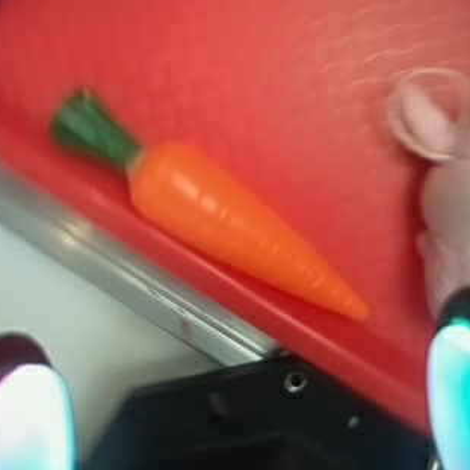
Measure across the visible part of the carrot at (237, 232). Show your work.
True size ~ 12.8 cm
Opposite edges: (62, 107), (360, 319)
Size in the image = sqrt((360 - 62)**2 + (319 - 107)**2) = 366 px
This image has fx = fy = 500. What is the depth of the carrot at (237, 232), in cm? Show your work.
Depth = focal length * true size / size in the image = 500 * 12.8 / 366 = 17.5 cm
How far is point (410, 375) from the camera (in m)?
0.18
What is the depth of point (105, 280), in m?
0.19
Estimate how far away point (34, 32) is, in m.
0.19
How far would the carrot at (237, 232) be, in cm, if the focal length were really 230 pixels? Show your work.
Depth = focal length * true size / size in the image = 230 * 12.8 / 366 = 8.0 cm
